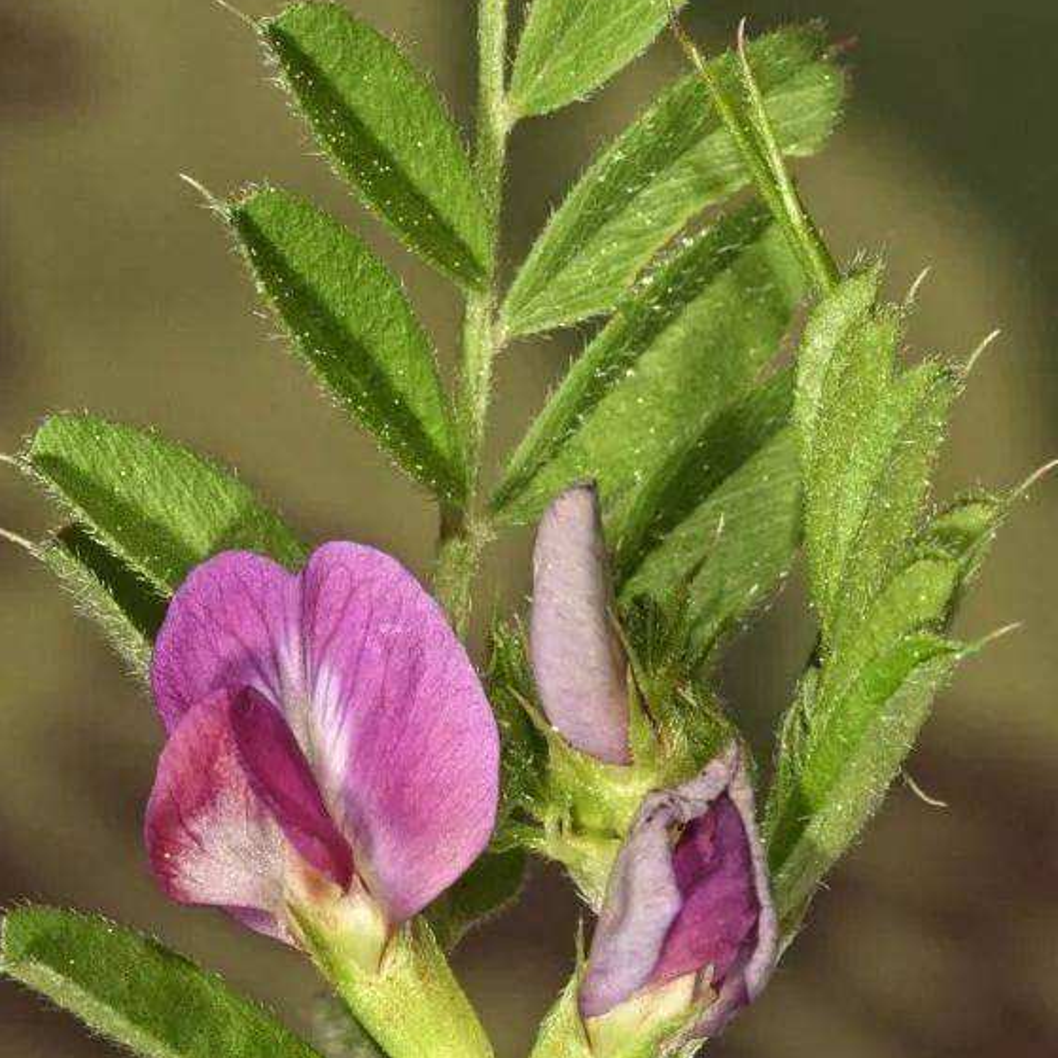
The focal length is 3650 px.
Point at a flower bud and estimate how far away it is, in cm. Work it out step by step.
Pixel: (599, 697)
Edge pixels: (572, 489), (599, 901)
Span in pixels = sqrt((599 - 572)^2 + (901 - 489)^2) = 413 px
True span ≈ 1.8 cm
Distance from the camera = focal length * true span / span in pixels = 3650 * 1.8 / 413 = 15.9 cm
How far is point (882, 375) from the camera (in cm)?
15.7
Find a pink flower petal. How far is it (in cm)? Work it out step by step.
Pixel: (396, 725)
Edge pixels: (347, 544), (434, 896)
Span in pixels = sqrt((434 - 347)^2 + (896 - 544)^2) = 363 px
True span ≈ 1.5 cm
Distance from the camera = focal length * true span / span in pixels = 3650 * 1.5 / 363 = 15.1 cm
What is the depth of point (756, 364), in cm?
18.3
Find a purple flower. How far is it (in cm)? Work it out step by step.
Pixel: (317, 744)
Edge pixels: (275, 563), (373, 949)
Span in pixels = sqrt((373 - 275)^2 + (949 - 563)^2) = 398 px
True span ≈ 1.7 cm
Distance from the camera = focal length * true span / span in pixels = 3650 * 1.7 / 398 = 15.6 cm
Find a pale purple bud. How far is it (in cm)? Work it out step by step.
Pixel: (578, 631)
Edge pixels: (563, 493), (597, 759)
Span in pixels = sqrt((597 - 563)^2 + (759 - 493)^2) = 268 px
True span ≈ 1.1 cm
Distance from the camera = focal length * true span / span in pixels = 3650 * 1.1 / 268 = 15.0 cm
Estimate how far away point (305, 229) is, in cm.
17.5
